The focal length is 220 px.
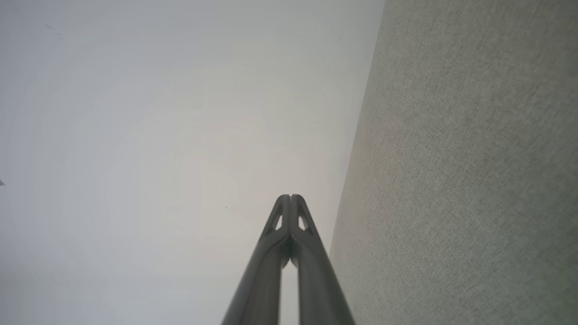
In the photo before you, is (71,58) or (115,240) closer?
(71,58)

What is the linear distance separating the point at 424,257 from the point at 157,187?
0.608 meters

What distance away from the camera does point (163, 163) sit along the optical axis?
0.560m

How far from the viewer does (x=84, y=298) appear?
731mm

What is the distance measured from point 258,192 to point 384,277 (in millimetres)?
421

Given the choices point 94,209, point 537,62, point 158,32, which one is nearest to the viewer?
point 537,62

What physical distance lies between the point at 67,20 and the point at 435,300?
2.269 feet

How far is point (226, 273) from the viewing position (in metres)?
0.745

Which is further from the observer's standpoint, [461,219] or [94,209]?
[94,209]

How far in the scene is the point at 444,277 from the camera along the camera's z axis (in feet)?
0.553

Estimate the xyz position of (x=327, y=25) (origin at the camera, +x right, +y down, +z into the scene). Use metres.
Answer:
(0.081, -0.289, 0.462)

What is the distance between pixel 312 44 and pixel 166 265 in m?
0.759

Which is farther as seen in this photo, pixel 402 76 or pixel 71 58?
pixel 71 58

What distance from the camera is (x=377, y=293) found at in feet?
0.933

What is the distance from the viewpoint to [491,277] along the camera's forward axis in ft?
0.426

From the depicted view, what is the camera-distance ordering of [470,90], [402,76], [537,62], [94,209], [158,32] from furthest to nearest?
[94,209] > [158,32] > [402,76] > [470,90] > [537,62]

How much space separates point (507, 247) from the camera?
120 mm

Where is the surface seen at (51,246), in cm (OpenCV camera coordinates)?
(-71.7, 25.0, 64.2)

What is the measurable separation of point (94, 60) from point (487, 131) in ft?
2.057

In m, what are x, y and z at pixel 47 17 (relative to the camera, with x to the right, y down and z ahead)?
(-0.453, -0.276, 0.386)

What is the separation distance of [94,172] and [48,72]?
0.242 m

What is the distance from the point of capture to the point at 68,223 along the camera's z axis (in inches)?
24.15

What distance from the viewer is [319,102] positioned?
20.93 inches
